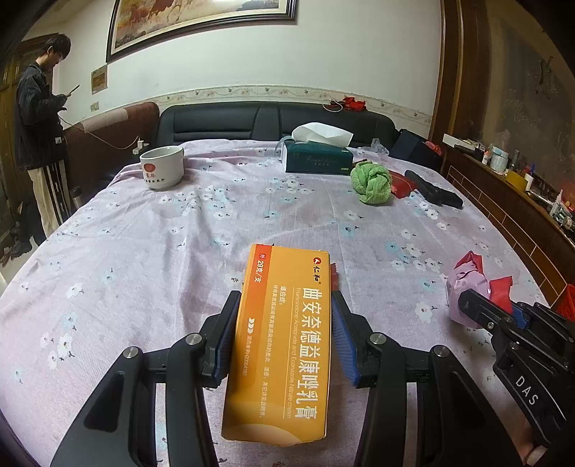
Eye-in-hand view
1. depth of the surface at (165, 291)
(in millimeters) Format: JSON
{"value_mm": 181}
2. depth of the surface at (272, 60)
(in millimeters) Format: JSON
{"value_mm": 1261}
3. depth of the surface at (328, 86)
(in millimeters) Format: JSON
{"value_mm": 1351}
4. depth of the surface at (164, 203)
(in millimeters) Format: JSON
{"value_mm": 308}
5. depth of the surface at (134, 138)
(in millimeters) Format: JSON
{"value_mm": 1252}
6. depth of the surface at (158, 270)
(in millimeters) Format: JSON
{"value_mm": 201}
